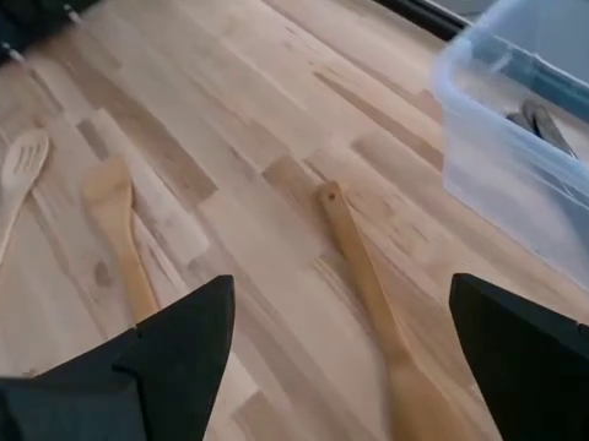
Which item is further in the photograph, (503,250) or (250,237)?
(250,237)

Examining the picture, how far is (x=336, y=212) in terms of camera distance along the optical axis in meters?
0.395

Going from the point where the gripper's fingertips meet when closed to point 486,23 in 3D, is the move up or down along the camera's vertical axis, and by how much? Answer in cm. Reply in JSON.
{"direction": "up", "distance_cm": 15.9}

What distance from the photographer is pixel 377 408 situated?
1.040 feet

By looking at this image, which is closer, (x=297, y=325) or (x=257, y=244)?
(x=297, y=325)

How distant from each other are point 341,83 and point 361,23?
10.5 cm

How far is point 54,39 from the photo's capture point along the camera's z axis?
25.17 inches

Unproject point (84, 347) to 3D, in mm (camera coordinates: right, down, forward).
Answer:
(-207, 125, 397)

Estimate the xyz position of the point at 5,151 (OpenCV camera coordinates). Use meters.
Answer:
(-0.389, -0.093, 0.548)

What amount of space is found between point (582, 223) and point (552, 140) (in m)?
0.090

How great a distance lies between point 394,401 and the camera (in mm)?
313

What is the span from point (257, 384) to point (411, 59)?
1.303 feet

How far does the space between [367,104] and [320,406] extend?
1.050 ft

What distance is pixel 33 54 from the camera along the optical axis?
2.080 ft

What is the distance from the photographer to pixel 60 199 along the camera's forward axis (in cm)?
48.9

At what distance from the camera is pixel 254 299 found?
38.1cm

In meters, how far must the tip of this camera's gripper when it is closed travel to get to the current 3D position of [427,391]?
0.250

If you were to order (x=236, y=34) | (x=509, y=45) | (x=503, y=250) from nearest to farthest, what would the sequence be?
(x=509, y=45), (x=503, y=250), (x=236, y=34)

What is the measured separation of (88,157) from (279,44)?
0.285 metres

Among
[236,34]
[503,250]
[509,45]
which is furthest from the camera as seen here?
[236,34]

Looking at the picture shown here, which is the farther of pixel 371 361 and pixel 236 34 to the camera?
pixel 236 34

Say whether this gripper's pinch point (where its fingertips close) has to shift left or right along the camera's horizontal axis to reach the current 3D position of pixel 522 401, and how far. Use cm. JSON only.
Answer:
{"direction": "right", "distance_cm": 2.9}

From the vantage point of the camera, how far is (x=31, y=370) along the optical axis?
398 mm

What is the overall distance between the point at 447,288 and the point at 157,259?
0.290 m

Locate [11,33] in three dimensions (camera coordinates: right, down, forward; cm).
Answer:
(-43.7, -28.9, 62.7)

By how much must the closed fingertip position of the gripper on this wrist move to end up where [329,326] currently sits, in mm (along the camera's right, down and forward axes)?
(16, 76, 246)

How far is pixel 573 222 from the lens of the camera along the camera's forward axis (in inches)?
13.63
